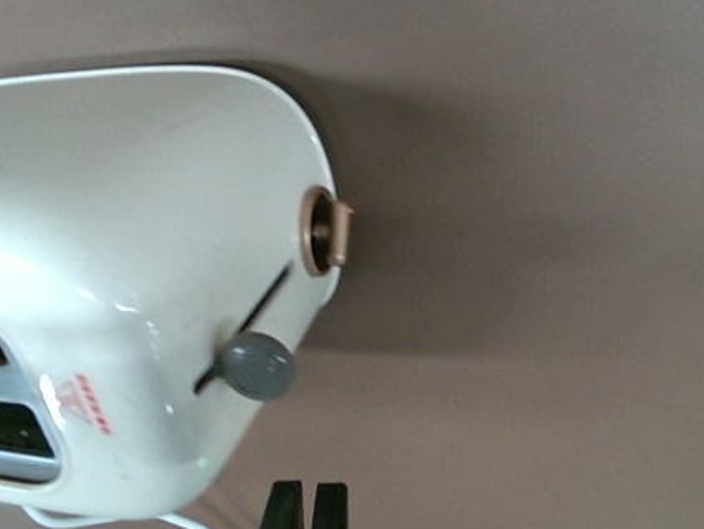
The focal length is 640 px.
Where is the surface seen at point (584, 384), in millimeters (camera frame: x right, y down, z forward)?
(123, 63, 333)

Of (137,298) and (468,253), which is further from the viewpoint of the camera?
(468,253)

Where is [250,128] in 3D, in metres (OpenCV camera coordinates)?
(-0.040, -0.054, 0.253)

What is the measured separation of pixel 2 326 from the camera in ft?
0.597

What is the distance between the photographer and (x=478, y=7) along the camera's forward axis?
0.850 ft

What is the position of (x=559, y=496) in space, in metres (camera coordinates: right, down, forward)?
(0.125, 0.140, 0.377)

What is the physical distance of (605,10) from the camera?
0.247m

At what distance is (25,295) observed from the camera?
0.573 feet

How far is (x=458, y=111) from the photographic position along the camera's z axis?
282 mm

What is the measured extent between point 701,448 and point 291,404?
235mm

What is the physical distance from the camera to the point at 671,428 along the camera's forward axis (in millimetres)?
331

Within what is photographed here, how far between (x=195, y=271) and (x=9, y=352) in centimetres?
6.4

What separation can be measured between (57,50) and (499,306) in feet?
0.849

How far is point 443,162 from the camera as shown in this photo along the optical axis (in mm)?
295

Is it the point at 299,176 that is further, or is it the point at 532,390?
the point at 532,390

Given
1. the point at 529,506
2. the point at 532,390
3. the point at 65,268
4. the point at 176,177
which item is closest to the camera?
the point at 65,268

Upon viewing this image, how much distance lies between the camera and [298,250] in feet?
0.862

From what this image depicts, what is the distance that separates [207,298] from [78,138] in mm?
76

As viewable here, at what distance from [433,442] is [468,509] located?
6.0 cm

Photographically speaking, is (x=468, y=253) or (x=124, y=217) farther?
(x=468, y=253)

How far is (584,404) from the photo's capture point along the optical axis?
339 millimetres

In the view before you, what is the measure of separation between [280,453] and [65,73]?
0.878 feet

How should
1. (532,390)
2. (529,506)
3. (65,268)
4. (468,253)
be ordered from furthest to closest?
(529,506), (532,390), (468,253), (65,268)
